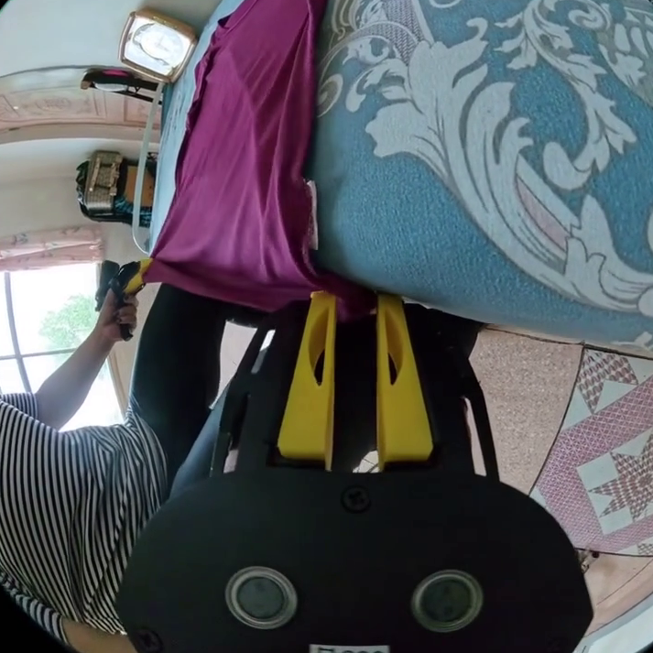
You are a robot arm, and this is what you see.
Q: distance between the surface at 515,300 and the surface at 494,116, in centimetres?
11 centimetres
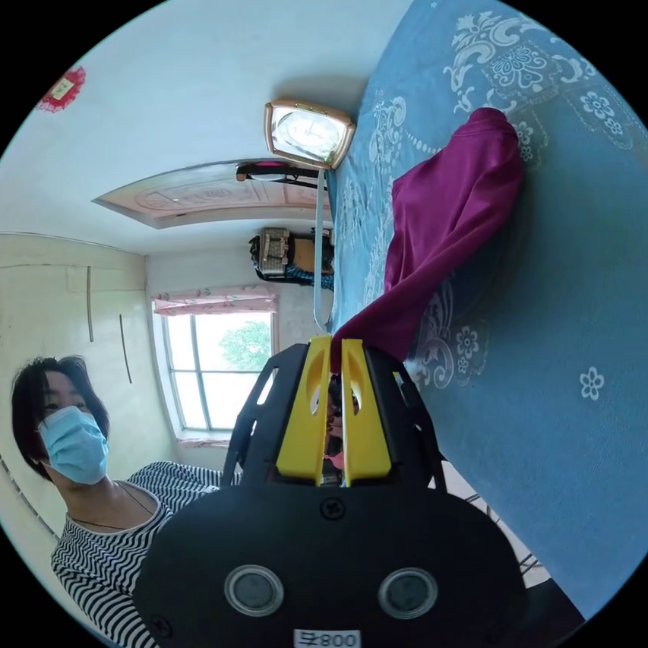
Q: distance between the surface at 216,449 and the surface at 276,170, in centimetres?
638 centimetres
